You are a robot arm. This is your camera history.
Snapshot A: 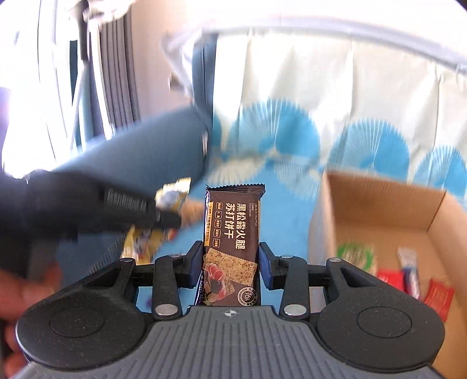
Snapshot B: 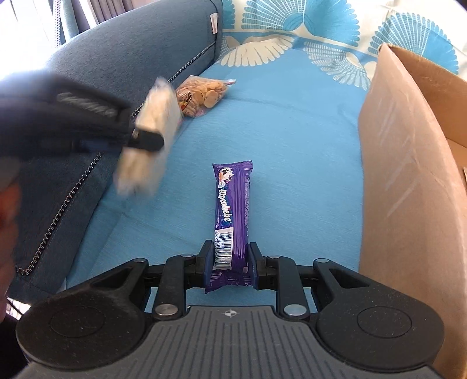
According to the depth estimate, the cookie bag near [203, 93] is 285 mm from the camera.
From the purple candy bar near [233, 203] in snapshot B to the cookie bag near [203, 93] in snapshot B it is 206 mm.
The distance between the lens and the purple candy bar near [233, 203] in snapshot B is 152 mm.
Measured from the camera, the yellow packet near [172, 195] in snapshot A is 203 mm away.
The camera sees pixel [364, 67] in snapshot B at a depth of 351 mm.
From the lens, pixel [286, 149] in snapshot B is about 250 mm away.
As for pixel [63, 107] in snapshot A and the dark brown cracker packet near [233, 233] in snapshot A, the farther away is pixel [63, 107] in snapshot A.
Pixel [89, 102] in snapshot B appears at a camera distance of 74 mm.
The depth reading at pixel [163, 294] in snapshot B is 65 mm.
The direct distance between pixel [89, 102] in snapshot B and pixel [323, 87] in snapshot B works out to 356 mm.
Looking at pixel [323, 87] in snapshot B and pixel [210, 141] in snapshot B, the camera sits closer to pixel [210, 141] in snapshot B.
